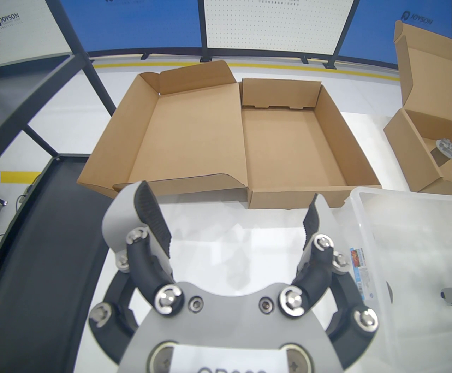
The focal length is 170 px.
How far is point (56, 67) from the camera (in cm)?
29.2
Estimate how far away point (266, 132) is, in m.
0.403
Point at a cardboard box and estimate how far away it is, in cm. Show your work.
Location: (181, 131)
Endpoints: (108, 124), (358, 144)
Apparent span = √((358 - 108)² + (144 - 124)²) = 251 px
Physical span ≈ 46.0 cm
Depth = focal length × physical span / apparent span = 170 × 46.0 / 251 = 31.2 cm
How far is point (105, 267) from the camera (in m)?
0.252
